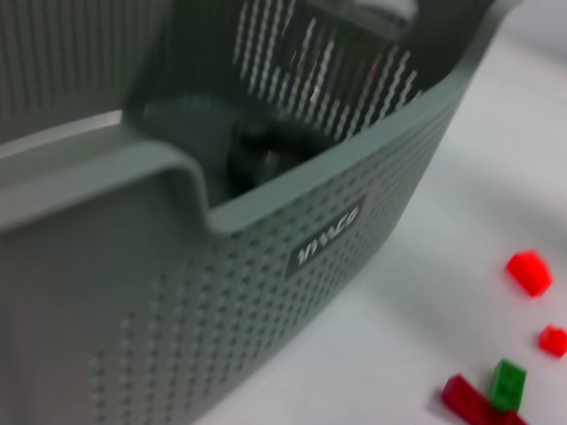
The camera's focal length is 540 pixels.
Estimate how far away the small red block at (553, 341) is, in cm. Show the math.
Real size ≈ 1.7 cm
Opposite edges: (548, 352), (560, 329)
Size in the image = √((560 - 548)² + (352 - 329)²) = 26 px
Distance = focal length × real size / size in the image = 540 × 1.7 / 26 = 35.3 cm
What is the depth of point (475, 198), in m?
0.487
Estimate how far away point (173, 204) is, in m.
0.147
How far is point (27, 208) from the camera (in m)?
0.118
